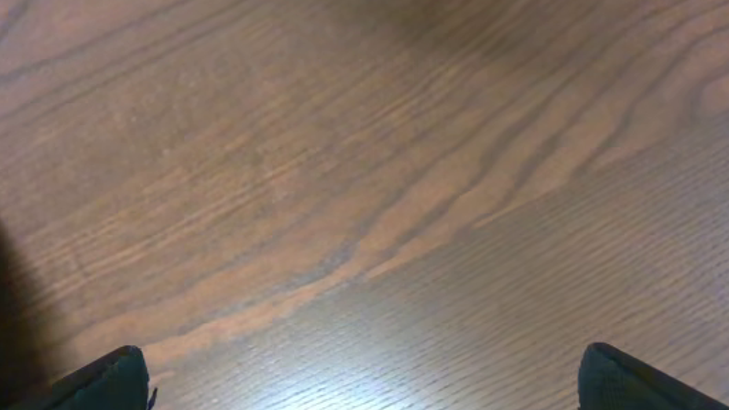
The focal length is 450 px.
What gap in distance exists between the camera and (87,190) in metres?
0.298

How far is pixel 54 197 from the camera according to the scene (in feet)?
0.984

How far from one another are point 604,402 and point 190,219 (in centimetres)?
26.4

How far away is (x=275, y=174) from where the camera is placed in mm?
288

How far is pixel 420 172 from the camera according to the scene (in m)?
0.280

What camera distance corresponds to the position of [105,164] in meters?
0.298

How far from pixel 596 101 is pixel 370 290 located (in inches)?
7.06

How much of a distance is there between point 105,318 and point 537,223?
0.943 ft

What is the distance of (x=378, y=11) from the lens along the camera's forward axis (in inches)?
11.27

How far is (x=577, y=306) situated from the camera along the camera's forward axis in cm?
26.8

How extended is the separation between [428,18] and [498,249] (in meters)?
0.151

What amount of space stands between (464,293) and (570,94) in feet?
0.451

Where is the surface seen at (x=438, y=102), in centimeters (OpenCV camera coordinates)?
(4.6, -6.4, 28.1)

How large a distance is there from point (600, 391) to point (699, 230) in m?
0.237

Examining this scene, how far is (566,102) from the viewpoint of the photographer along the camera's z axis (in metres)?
0.274

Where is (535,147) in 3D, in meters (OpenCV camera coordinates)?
(0.104, -0.035, 0.274)

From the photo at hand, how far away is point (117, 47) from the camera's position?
300mm

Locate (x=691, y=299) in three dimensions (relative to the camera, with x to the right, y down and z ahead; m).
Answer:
(0.192, 0.056, 0.262)
